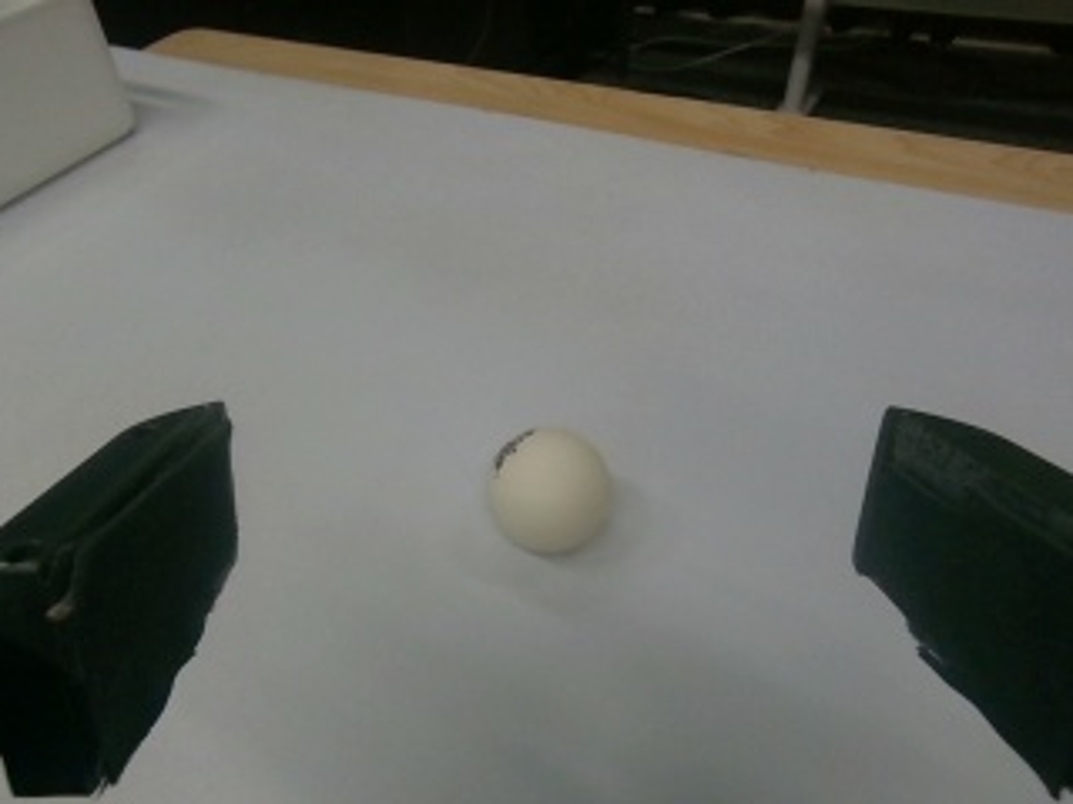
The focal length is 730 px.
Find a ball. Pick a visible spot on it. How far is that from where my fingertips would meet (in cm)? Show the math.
Where the fingertips would meet: pixel (529, 443), depth ≈ 11.2 cm
Ball: pixel (551, 490), depth ≈ 22.1 cm
Ahead = object depth - fingertip depth = 22.1 - 11.2 = 10.9 cm
Right of the fingertips ≈ 1.5 cm
Down from the fingertips ≈ 2.1 cm
Distance = √(ahead² + right² + down²) = √(10.9² + 1.5² + 2.1²) = 11.2 cm
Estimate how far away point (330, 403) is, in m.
0.31
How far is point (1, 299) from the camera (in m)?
0.38
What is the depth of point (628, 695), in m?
0.21
